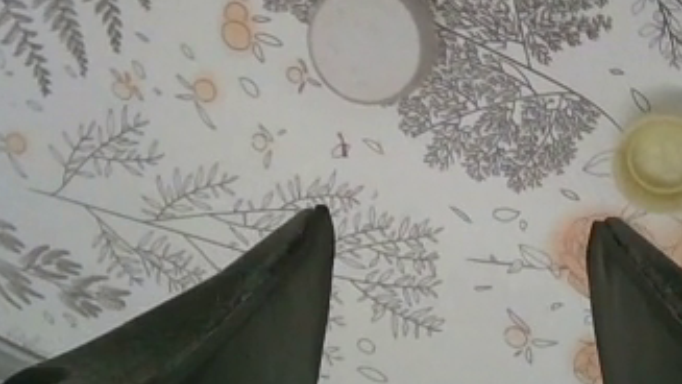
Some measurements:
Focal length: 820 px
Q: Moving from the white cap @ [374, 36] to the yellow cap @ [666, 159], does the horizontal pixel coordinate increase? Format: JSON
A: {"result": "yes"}
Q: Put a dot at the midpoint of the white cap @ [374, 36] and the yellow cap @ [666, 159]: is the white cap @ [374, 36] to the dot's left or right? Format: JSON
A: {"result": "left"}
